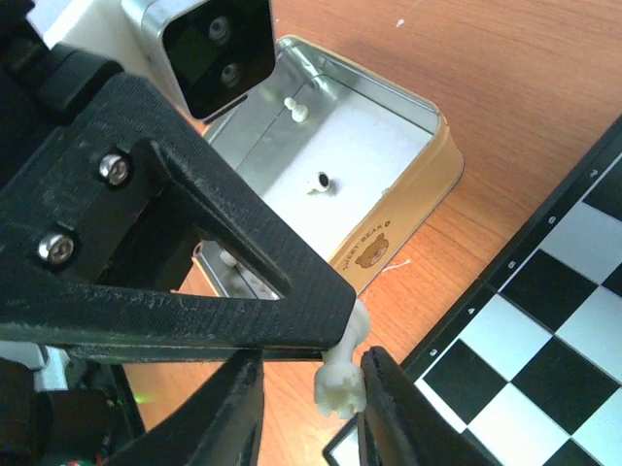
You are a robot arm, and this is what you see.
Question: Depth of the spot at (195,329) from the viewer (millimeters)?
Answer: 79 millimetres

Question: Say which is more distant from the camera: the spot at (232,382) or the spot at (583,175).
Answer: the spot at (583,175)

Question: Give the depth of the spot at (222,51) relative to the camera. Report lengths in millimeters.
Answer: 131 millimetres

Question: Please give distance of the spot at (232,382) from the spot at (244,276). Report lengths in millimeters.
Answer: 256 millimetres

